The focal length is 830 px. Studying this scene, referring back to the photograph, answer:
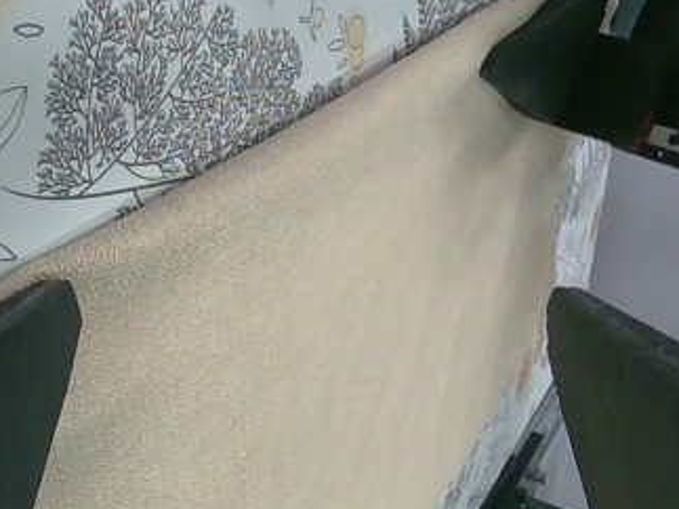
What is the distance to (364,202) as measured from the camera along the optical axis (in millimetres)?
265

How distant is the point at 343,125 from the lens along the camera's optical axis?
0.238m

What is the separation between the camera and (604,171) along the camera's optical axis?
0.740 m

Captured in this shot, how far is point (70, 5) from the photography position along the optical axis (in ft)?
0.455

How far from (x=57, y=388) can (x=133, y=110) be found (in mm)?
54

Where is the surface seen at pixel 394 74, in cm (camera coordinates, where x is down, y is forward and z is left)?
(-5.8, 26.4, -1.8)

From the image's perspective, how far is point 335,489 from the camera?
0.301 m

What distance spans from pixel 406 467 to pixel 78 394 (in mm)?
240

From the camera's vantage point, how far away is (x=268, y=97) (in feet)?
0.663

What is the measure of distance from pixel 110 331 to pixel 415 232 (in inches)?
6.61

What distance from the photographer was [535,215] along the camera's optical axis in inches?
19.79

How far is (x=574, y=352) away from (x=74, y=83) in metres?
0.097

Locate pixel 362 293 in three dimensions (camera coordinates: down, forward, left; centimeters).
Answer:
(1.3, 28.2, -0.8)

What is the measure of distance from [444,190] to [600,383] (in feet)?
0.707

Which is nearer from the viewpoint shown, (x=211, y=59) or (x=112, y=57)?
(x=112, y=57)

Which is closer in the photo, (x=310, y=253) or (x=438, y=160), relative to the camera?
(x=310, y=253)

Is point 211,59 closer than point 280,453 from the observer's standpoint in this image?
Yes

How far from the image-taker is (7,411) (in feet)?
0.394

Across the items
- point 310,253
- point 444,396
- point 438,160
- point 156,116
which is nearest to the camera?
point 156,116

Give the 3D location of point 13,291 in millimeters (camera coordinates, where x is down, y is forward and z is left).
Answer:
(6, 142, 57)

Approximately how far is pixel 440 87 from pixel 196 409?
15.6 centimetres

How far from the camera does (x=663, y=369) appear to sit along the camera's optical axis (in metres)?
0.104

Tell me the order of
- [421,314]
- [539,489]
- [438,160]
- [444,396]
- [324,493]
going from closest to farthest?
1. [324,493]
2. [438,160]
3. [421,314]
4. [444,396]
5. [539,489]
